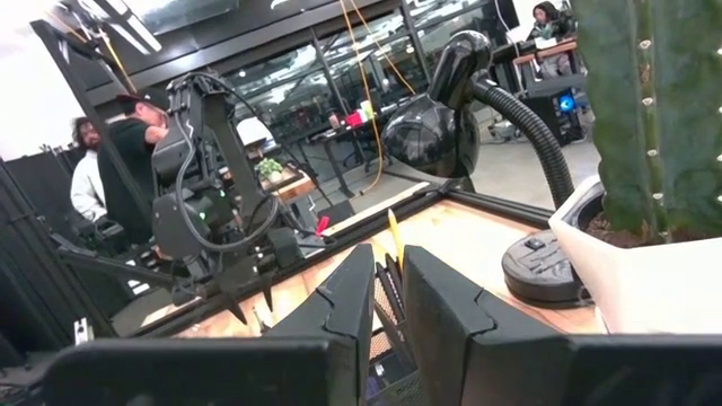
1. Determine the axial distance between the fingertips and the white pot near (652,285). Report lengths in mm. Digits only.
89
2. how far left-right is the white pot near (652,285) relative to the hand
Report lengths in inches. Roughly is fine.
6 right
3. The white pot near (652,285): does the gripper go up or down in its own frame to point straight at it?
down
